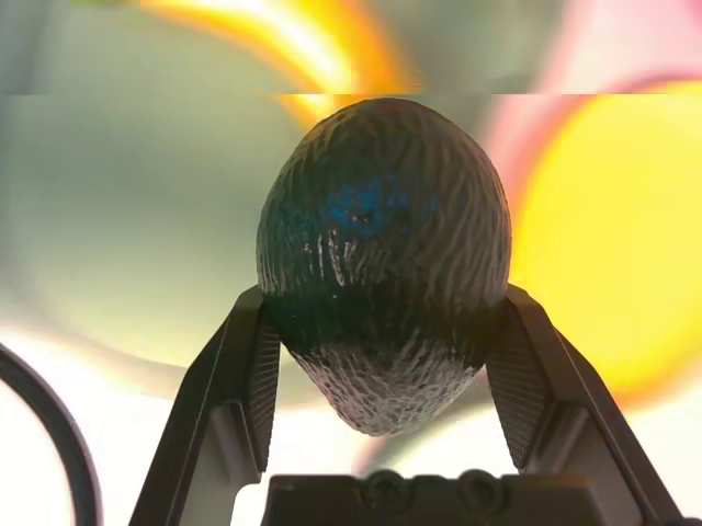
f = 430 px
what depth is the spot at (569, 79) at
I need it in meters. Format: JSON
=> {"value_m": 0.23}
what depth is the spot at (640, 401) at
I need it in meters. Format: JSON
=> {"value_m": 0.27}
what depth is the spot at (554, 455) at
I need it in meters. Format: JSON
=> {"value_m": 0.08}
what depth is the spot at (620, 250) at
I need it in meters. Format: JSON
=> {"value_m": 0.25}
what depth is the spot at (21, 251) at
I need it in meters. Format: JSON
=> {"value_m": 0.18}
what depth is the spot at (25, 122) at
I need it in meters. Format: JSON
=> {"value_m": 0.17}
